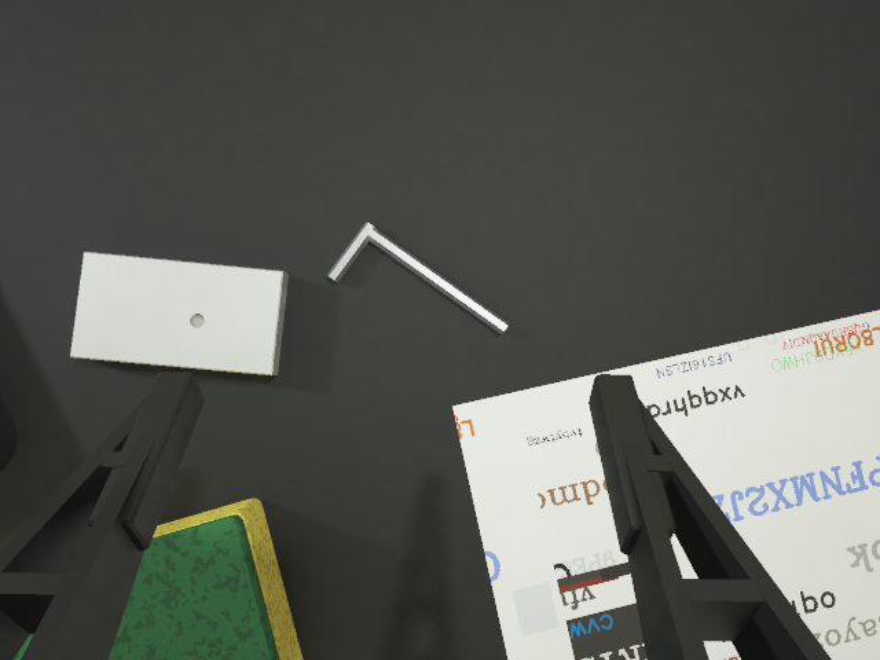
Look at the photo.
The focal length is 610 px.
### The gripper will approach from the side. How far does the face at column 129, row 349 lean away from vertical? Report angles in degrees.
Approximately 90 deg

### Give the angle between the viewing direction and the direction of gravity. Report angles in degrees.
Approximately 5 deg

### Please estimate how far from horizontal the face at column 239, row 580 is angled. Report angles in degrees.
Approximately 0 deg

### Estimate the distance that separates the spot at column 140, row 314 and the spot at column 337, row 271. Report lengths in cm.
Approximately 7.0 centimeters

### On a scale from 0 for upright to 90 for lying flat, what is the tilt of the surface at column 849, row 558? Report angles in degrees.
Approximately 90 deg

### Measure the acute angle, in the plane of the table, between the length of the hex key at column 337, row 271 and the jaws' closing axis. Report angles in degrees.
Approximately 35 deg

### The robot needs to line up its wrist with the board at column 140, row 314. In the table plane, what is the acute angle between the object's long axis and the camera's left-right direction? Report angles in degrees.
Approximately 5 deg

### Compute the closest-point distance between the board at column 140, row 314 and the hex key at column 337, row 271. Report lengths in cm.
Approximately 1.4 centimeters

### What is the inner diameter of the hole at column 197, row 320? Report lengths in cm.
Approximately 0.5 centimeters

